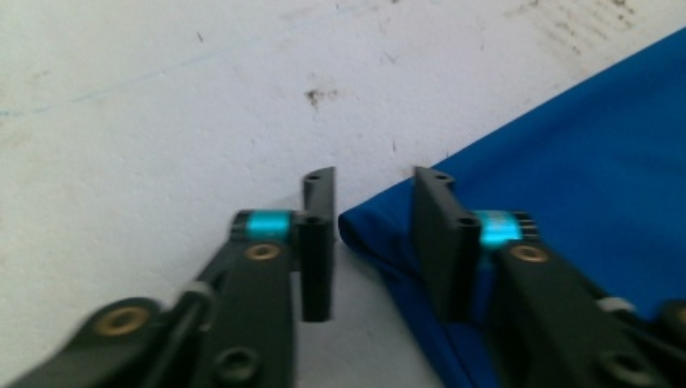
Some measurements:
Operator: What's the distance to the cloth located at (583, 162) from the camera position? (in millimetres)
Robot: About 127 millimetres.
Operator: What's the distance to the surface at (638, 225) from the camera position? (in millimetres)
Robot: About 110 millimetres.
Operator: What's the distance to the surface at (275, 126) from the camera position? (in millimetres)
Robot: About 134 millimetres.
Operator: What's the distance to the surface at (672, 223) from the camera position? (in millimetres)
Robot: About 111 millimetres.
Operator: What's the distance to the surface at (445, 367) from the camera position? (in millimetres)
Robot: About 86 millimetres.
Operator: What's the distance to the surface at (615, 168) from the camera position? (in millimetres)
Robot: About 126 millimetres.
